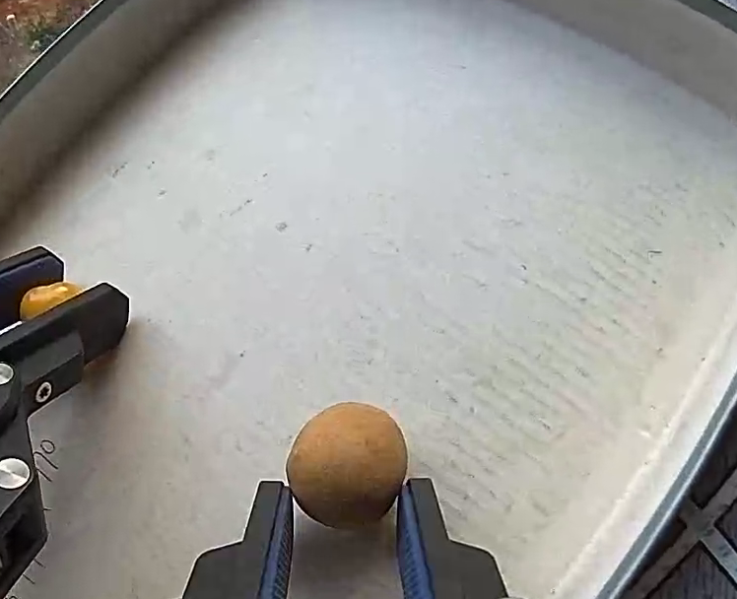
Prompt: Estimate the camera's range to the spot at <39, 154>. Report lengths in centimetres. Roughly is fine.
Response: Approximately 18 centimetres.

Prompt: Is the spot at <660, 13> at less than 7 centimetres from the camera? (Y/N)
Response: N.

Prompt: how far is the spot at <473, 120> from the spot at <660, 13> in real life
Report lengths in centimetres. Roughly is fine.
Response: Approximately 7 centimetres.

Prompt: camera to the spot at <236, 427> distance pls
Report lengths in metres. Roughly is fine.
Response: Approximately 0.14 metres.

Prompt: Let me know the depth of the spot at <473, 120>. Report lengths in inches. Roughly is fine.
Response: Approximately 7 inches.

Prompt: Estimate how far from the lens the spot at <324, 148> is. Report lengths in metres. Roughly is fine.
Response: Approximately 0.17 metres.

